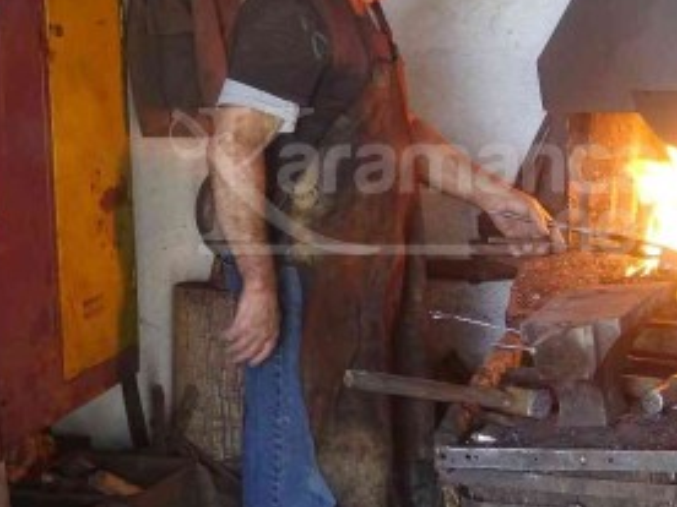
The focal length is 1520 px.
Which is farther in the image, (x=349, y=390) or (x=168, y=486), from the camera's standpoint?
(x=168, y=486)

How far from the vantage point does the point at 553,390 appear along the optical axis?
2940 mm

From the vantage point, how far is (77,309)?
14.6ft

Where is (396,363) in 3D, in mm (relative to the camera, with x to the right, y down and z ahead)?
(145, 275, 3804)

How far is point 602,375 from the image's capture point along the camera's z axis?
2.88m

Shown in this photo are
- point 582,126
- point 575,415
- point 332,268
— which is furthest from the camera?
point 582,126

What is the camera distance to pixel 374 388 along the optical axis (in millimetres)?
3038

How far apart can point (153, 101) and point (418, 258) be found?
1200 mm

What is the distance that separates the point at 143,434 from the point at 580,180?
1671 millimetres

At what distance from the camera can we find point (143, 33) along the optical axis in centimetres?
452

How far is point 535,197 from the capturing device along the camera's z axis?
4341 millimetres

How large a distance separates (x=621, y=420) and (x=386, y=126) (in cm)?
96

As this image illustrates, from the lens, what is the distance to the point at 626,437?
2.83 meters

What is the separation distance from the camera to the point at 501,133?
4.55 m

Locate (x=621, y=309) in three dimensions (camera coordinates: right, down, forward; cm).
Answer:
(55, 11, 294)

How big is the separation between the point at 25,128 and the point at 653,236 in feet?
5.76

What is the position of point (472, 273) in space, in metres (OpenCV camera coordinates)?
(0.40, 0.06, 4.52)

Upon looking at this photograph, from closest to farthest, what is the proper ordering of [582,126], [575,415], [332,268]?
1. [575,415]
2. [332,268]
3. [582,126]

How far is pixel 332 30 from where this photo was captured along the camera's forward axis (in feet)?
10.8

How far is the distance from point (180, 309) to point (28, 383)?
0.68 metres

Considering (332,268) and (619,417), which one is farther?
(332,268)

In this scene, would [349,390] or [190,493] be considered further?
[190,493]

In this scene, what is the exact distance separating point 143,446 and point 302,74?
206 cm
